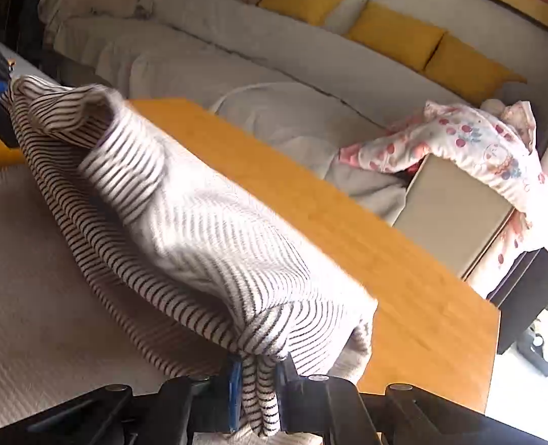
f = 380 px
In the actual world, pixel 277,89 is how far from pixel 485,117, in millimeters? Reply in plain English.
689 millimeters or so.
Tell me the distance from the camera to pixel 226,160. Use millimeters. Reply in plain English.
Roughly 457 millimeters from the viewpoint.
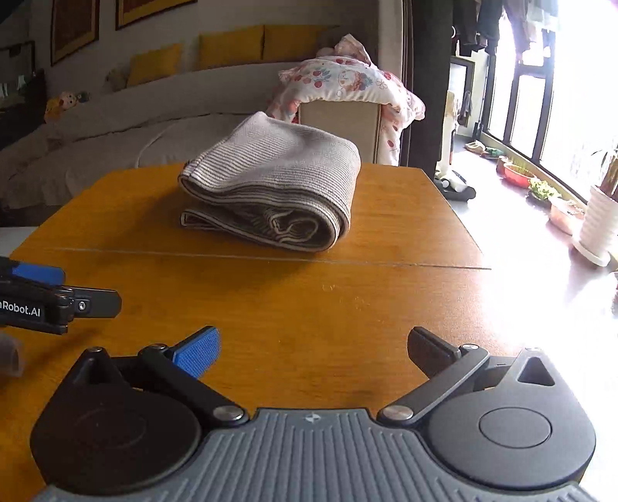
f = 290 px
In the actual world, pixel 506,171 is how far from pixel 440,109, in millimeters? Reply in plain English.
1457 millimeters or so.
Tell me the distance from the camera to pixel 522,200. Use millimeters. Reply in plain English.
Roughly 1775 millimeters from the viewpoint.
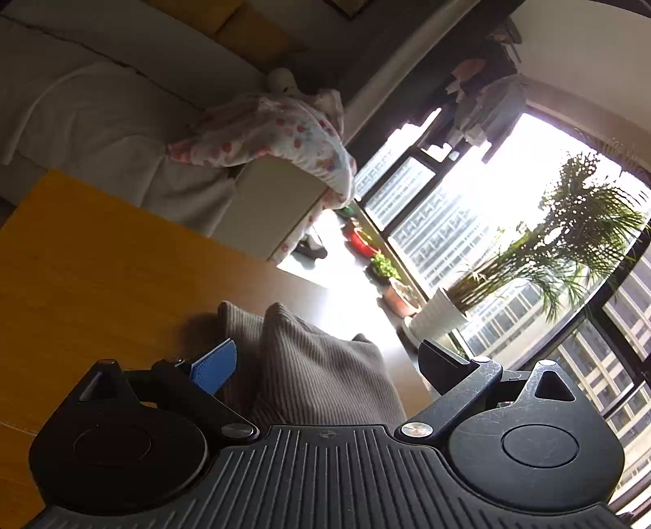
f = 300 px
In the actual world, pixel 403,213 is how far from pixel 402,22, in millimeters? Reply in plain English.
2283 millimeters or so.
Tell me the distance from the camera to pixel 425,149. Use millimeters. Reply in plain English.
Roughly 3067 millimeters from the viewpoint.
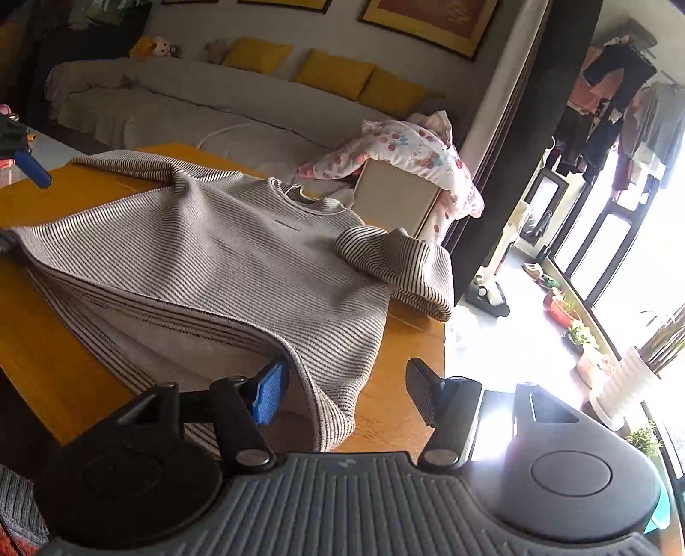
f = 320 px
In the actual world, pixel 423,200 is how far from pixel 523,93, in millimeters? Reply in plain English.
738 millimeters or so.
Tell me the distance from the camera to pixel 320,341. Use millimeters. Reply in plain English.
Roughly 240 millimeters from the viewpoint.
